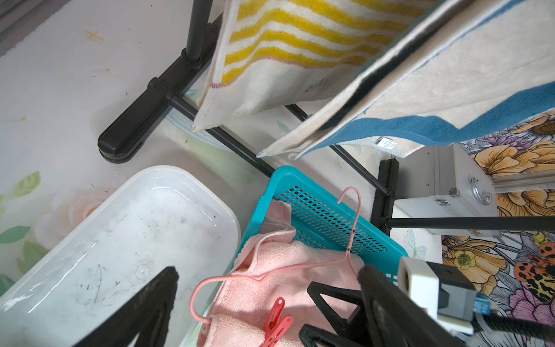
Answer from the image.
Is the horizontal gap from the white tray at x=162, y=223 to the left edge bigger than half the image width?
no
Pulling the white care label at x=386, y=142 toward the side edge of the photo it's closest to: right or left?
right
